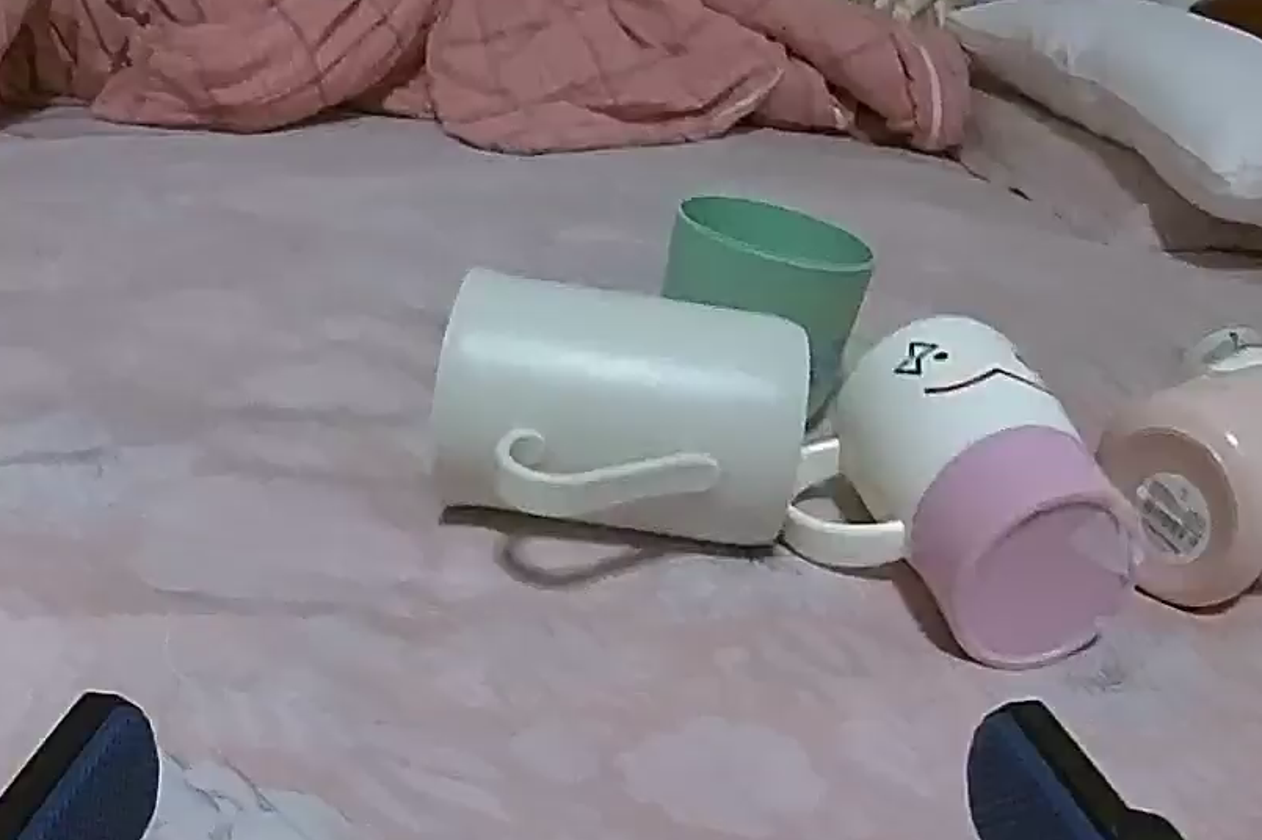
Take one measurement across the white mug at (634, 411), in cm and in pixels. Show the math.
True size: about 11.1 cm
Edge pixels: (434, 384), (802, 435)
Apparent size = sqrt((802 - 434)^2 + (435 - 384)^2) = 372 px
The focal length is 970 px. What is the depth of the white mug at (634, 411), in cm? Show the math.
Depth = focal length * true size / apparent size = 970 * 11.1 / 372 = 28.9 cm
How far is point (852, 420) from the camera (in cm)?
31.7
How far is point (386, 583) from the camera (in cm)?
27.6
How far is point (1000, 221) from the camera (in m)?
0.86
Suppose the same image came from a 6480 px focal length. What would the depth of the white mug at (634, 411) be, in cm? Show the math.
Depth = focal length * true size / apparent size = 6480 * 11.1 / 372 = 193.4 cm
